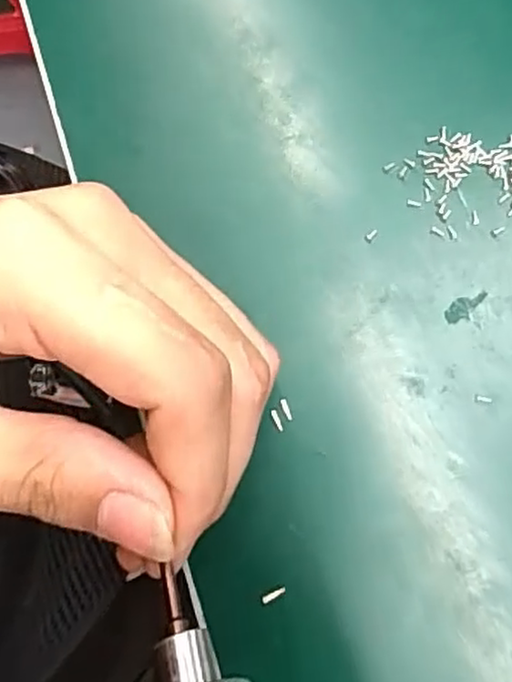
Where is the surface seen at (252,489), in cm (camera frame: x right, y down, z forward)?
(0.1, 3.9, 20.1)

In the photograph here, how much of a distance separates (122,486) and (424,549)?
95mm

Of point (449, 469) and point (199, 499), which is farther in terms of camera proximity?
point (449, 469)

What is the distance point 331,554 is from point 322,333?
59 mm

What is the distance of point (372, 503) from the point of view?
196mm

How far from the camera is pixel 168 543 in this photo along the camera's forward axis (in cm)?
13.6

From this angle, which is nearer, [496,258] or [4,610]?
[496,258]

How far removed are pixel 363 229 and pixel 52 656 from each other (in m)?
0.22

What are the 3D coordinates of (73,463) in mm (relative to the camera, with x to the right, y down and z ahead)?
(-33, 21, 138)

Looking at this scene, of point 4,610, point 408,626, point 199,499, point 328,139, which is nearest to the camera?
point 199,499

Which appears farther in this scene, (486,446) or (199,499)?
(486,446)

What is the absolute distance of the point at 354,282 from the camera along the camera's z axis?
0.662ft

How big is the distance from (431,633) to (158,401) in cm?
11.0

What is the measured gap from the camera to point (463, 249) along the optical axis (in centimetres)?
20.0

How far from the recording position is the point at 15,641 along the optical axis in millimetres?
286

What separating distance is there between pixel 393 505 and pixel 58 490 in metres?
0.10

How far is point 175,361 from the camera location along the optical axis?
0.13m

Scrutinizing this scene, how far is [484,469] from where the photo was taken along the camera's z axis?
19.3cm

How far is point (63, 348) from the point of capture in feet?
0.41

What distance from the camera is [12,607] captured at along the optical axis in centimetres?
28.1

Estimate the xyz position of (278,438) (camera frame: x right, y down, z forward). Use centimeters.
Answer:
(0.8, 2.6, 20.1)

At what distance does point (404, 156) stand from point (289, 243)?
0.155 ft

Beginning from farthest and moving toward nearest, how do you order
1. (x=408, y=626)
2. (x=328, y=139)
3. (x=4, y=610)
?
(x=4, y=610) > (x=328, y=139) > (x=408, y=626)
